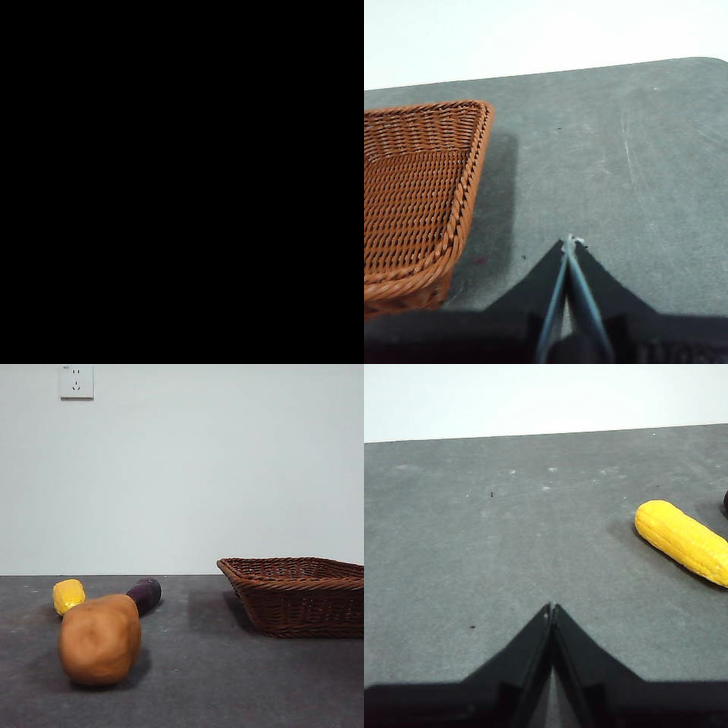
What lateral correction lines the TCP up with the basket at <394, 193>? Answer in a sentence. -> It's 18.3 cm to the left.
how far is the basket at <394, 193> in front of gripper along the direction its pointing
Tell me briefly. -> About 21.2 cm, forward only.
